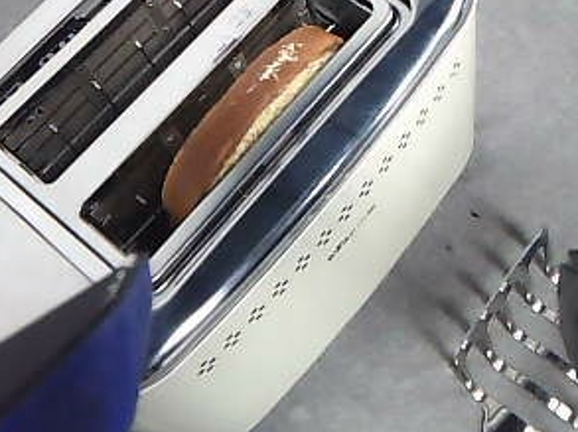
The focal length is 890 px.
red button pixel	red button not visible
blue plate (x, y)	no blue plate in view
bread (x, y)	253,105
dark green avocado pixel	no dark green avocado in this image
